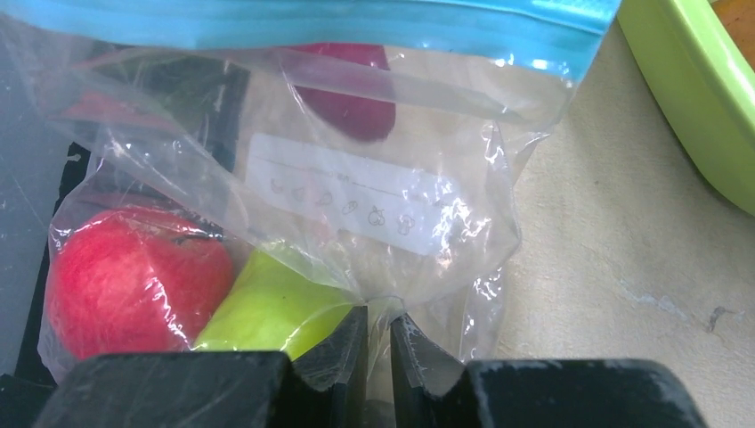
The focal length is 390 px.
Operator: Rotating the image by a full turn, which half holds the red apple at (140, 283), right or left?
Robot: left
Operator: In which direction, rightward or leftward from the camera, would a sideways sweep of the red apple bring it into contact with the green pear?
Robot: rightward
